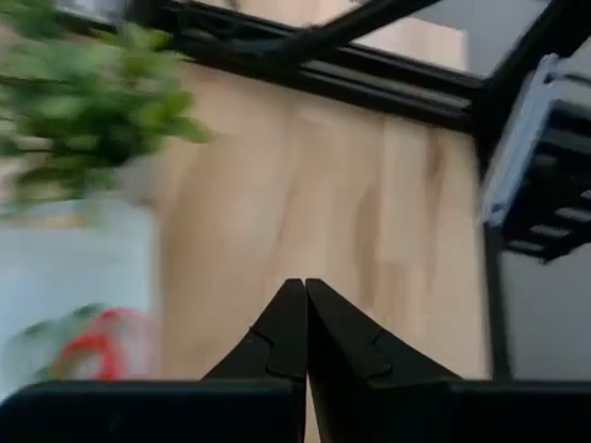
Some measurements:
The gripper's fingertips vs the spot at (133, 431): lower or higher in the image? Higher.
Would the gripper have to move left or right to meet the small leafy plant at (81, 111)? Left.
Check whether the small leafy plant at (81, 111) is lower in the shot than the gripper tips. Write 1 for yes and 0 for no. 0.
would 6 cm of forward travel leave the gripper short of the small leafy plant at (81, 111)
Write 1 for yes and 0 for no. 1
